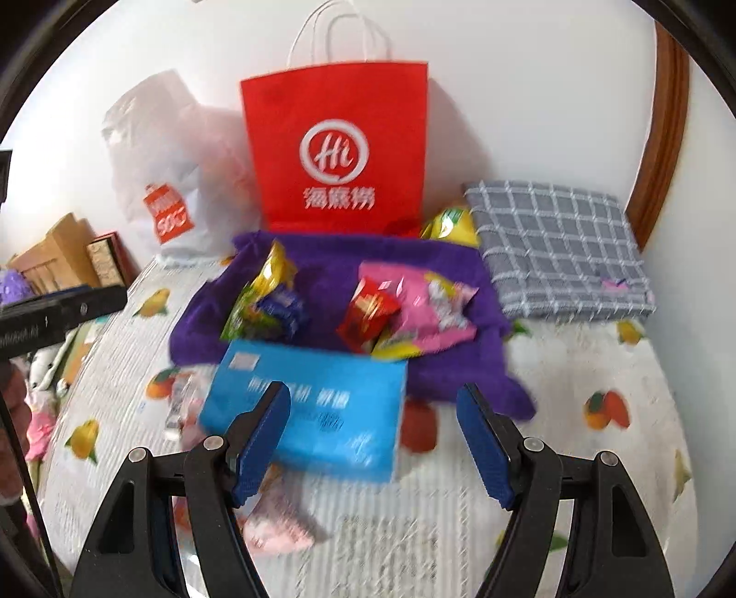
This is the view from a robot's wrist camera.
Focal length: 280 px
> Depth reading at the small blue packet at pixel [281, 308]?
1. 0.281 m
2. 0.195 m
1.
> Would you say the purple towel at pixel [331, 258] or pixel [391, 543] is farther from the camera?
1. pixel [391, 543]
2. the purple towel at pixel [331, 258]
2.
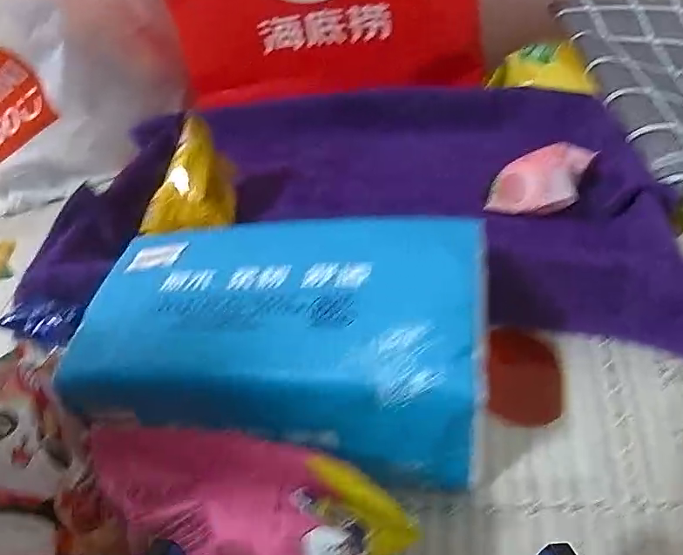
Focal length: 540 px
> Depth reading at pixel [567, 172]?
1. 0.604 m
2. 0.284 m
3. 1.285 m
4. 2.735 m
2.
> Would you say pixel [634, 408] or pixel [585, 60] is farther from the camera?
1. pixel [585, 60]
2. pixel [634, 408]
1.
